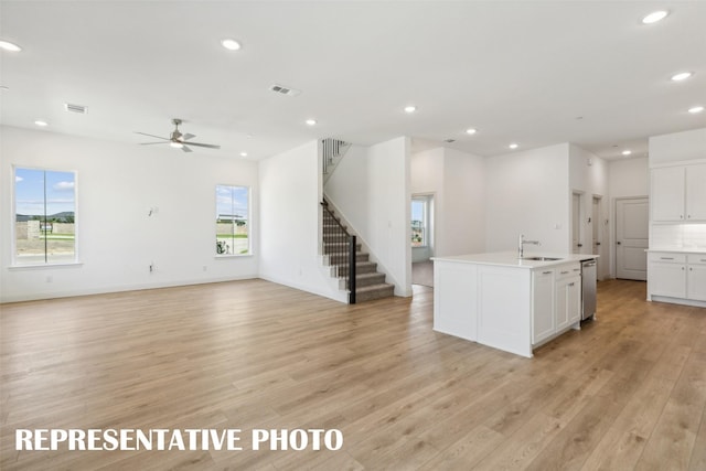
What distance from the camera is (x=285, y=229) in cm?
768

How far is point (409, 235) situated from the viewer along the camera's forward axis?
6.38 metres

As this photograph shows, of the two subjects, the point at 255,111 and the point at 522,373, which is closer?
the point at 522,373

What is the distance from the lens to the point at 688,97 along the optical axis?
4.33m

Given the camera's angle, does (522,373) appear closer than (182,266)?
Yes

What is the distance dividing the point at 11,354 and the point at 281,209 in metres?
5.06

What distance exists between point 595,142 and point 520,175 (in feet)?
4.82

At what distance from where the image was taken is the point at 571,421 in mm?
2303

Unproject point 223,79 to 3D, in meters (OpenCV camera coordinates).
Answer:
(-1.49, -1.79, 3.83)

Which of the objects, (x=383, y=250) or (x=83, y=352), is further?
(x=383, y=250)

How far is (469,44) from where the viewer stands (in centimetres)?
306

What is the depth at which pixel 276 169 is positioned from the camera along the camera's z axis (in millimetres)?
8039

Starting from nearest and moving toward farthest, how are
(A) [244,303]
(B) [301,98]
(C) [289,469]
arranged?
(C) [289,469]
(B) [301,98]
(A) [244,303]

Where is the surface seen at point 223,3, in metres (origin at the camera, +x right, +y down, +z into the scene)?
(-0.98, -1.74, 2.51)

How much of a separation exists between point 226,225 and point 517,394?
7562 millimetres

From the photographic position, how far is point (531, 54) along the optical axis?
3244 mm

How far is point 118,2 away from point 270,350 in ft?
11.0

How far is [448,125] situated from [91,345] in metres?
5.83

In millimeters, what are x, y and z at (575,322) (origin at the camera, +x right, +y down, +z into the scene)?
(2825, 1108, 4234)

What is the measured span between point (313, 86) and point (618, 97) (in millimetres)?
3939

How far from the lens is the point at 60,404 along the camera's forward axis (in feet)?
8.41

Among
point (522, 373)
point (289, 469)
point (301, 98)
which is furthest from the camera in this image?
point (301, 98)

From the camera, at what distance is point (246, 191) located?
8.83 meters
